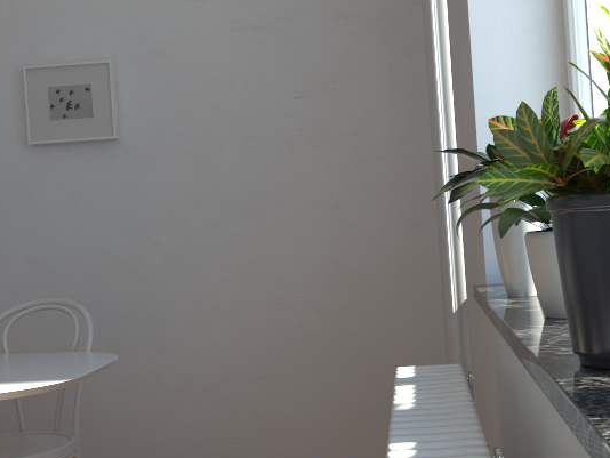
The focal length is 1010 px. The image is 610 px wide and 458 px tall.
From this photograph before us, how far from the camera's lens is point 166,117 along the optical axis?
3565mm

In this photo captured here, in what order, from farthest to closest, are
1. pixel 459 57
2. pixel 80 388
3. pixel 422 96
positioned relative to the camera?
pixel 422 96
pixel 80 388
pixel 459 57

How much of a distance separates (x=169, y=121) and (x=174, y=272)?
527mm

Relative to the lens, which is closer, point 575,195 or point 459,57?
point 575,195

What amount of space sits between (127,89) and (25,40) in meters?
0.40

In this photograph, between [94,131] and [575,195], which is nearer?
[575,195]

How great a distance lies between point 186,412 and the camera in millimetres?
3572

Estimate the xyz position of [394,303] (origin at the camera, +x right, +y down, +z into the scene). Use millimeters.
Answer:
(310, 256, 3489)

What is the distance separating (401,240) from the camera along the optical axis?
348cm

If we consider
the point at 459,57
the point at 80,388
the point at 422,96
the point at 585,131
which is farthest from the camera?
the point at 422,96

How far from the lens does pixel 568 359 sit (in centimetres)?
113

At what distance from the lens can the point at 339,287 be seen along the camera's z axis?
3.51m

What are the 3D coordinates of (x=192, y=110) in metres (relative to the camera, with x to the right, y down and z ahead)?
(-0.39, -0.41, 3.55)

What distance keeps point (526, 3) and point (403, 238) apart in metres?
1.28

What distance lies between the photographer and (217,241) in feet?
11.6

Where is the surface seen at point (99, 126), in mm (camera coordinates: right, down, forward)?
(-708, -356, 3545)

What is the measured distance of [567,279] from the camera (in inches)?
41.8

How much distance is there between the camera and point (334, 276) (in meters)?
3.51

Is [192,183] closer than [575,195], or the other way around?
[575,195]

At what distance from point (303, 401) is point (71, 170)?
1.15m

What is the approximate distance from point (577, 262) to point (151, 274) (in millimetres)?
2671

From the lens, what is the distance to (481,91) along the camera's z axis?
237 centimetres

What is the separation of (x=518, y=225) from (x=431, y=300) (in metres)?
1.56
